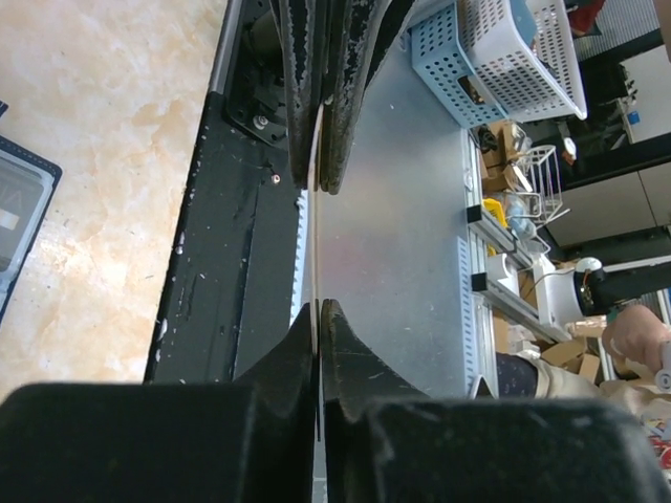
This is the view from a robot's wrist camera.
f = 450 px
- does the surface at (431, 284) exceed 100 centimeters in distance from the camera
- no
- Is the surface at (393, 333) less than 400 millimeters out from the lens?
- no
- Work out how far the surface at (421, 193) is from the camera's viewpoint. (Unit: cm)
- 66.9 centimeters
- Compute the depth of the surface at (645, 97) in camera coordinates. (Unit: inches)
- 188.6 inches
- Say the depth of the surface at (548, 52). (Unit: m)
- 0.841 meters
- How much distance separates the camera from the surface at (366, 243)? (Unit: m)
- 0.522 meters
